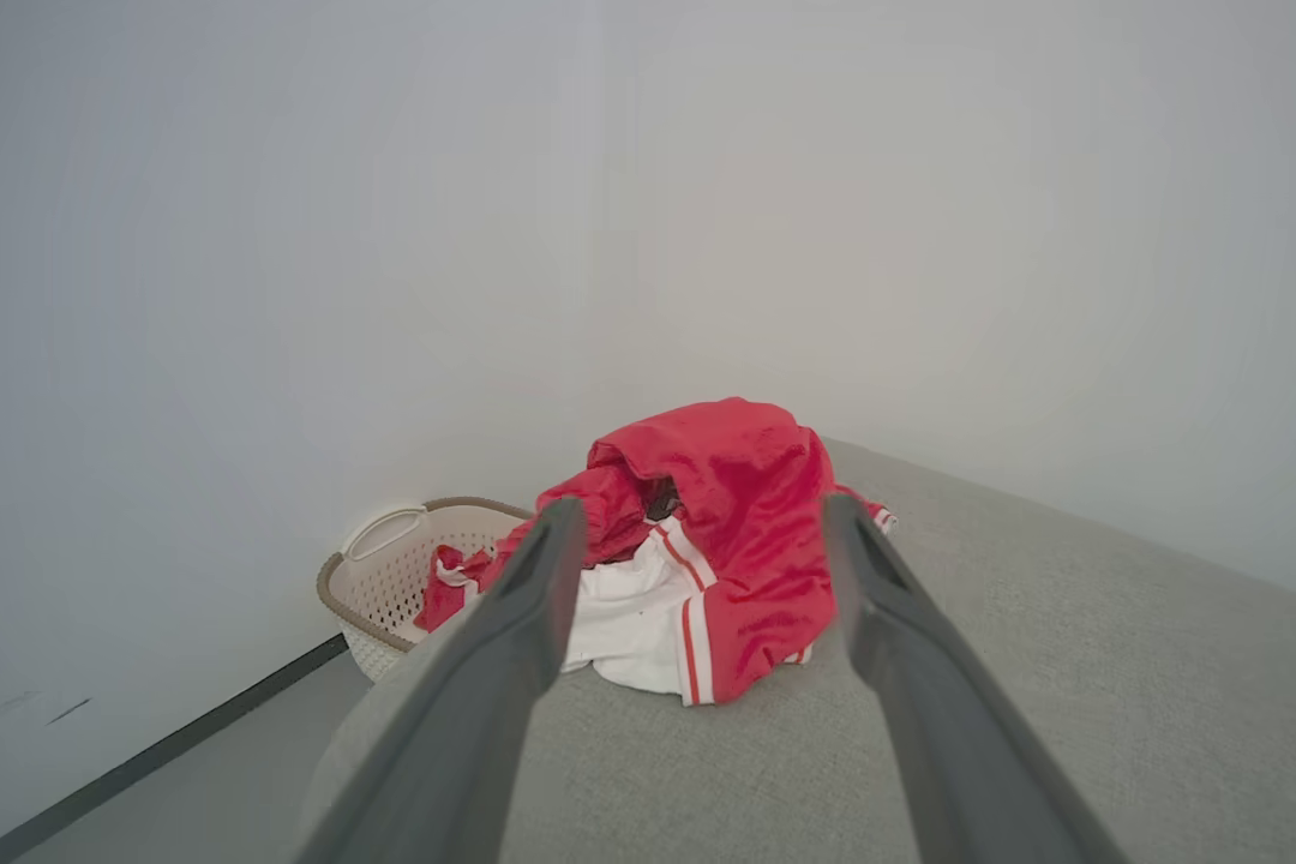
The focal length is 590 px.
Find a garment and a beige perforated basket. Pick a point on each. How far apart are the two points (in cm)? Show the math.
Garment: at (739, 607), depth ~ 29.8 cm
Beige perforated basket: at (371, 583), depth ~ 68.5 cm
Offset in the image plane ~ 42.7 cm
Depth offset = 68.5 - 29.8 = 38.7 cm
Straight-line distance = sqrt(offset in the image plane**2 + depth offset**2) = sqrt(42.7**2 + 38.7**2) = 57.6 cm
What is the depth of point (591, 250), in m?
0.807
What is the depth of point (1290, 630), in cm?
33.6
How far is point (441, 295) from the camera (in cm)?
68.2
